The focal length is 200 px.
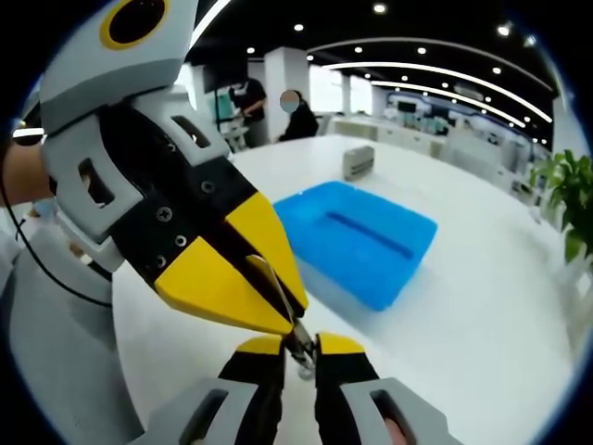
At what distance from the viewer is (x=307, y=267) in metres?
0.23

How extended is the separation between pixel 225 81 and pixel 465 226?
6.299ft

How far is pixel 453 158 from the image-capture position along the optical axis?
1003mm

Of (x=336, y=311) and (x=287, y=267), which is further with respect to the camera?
(x=336, y=311)

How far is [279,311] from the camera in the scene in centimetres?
6.8

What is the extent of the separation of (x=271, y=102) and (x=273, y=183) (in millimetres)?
3069

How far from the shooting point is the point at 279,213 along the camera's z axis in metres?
0.23

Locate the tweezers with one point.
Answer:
(294,336)

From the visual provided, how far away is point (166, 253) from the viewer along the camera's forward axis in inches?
1.85

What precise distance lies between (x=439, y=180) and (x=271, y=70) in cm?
332.3

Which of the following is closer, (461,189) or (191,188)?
(191,188)

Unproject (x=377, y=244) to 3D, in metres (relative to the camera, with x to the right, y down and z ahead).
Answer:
(0.105, 0.012, 0.248)

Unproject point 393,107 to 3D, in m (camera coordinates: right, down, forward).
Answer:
(2.499, -3.404, 3.929)

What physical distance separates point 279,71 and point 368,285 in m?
3.66

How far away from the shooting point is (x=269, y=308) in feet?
0.21

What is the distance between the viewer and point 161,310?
170 mm

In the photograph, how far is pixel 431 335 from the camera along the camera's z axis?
5.47 inches

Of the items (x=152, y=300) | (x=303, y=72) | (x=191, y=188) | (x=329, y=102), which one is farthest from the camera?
(x=329, y=102)
